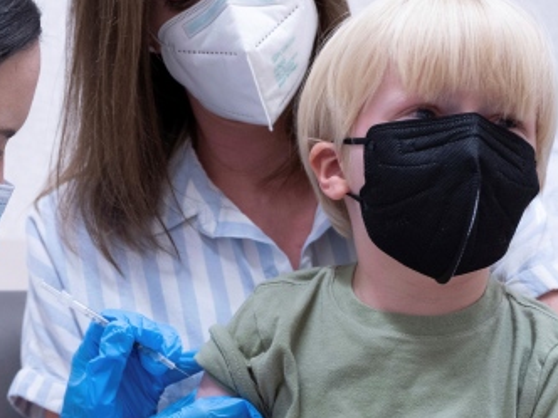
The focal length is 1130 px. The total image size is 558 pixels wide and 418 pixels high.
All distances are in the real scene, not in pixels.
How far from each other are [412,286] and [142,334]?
0.95ft

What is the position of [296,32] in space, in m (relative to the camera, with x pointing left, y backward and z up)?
(-0.02, -1.41, 0.21)

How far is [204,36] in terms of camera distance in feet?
4.52

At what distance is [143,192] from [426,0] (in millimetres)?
418

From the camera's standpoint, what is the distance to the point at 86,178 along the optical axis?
1417 mm

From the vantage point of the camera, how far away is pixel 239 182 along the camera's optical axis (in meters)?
1.52

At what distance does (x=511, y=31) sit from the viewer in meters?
1.21

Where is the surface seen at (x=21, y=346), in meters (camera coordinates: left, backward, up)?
(0.34, -1.46, -0.18)

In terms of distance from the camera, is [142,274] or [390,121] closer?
[390,121]

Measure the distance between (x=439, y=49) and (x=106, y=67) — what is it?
16.9 inches

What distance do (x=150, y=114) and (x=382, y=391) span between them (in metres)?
0.49

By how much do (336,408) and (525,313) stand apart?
25cm

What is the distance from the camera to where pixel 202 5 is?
1378 millimetres

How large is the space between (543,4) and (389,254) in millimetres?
1839

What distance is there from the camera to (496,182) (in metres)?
1.14

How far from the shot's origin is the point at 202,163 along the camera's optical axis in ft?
4.96

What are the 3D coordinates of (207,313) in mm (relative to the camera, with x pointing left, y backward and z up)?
(89, -1406, -129)

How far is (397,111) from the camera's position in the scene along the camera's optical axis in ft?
3.95

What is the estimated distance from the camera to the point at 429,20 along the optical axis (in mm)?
1201

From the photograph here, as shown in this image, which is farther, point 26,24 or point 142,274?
point 142,274
